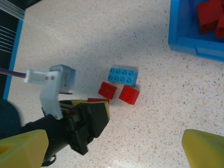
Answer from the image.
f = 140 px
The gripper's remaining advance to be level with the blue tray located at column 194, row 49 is 14.2 centimetres.
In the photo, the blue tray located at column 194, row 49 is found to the right of the gripper.
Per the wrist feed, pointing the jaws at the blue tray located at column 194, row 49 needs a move up.
